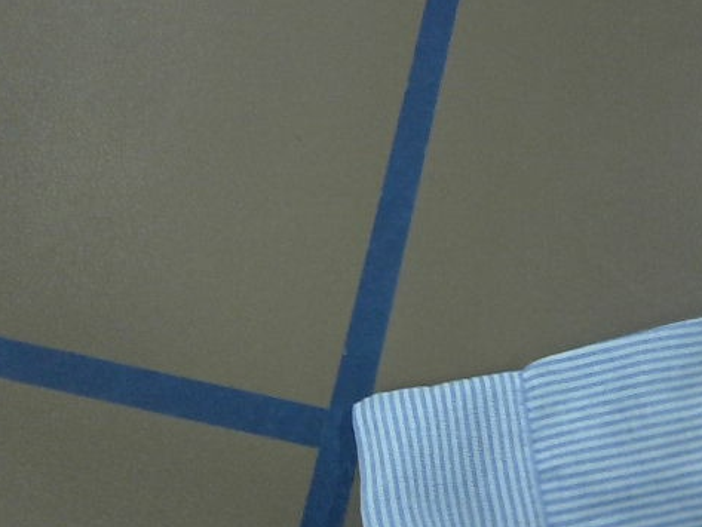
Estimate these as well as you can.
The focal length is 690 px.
The distance between the lens and the spot at (x=313, y=511) is 167 millimeters.
Relative to the camera, the cuff near (x=444, y=508) sits at a depth of 162 millimeters.
The image puts the spot at (x=165, y=365) at a depth of 180 millimeters.
The scene depth at the spot at (x=303, y=112) is 205 millimeters.
By my estimate, the spot at (x=497, y=189) is 195 millimeters from the camera.
